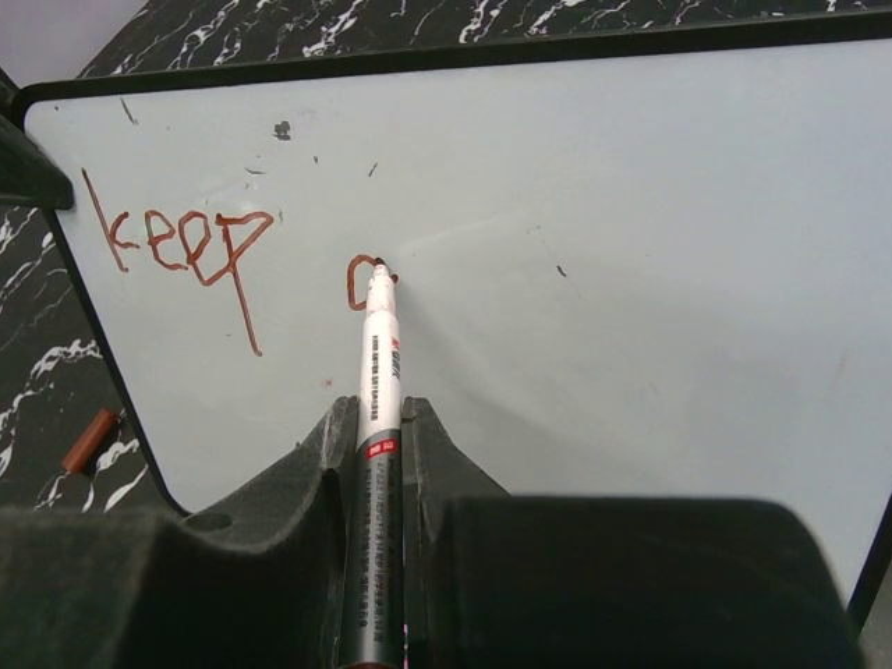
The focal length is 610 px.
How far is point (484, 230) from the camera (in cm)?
17.4
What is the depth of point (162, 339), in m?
0.25
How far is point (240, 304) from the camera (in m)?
0.22
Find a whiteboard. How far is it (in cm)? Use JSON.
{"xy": [679, 233], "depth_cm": 15.5}
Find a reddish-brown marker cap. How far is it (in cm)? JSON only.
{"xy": [96, 431], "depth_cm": 37.5}
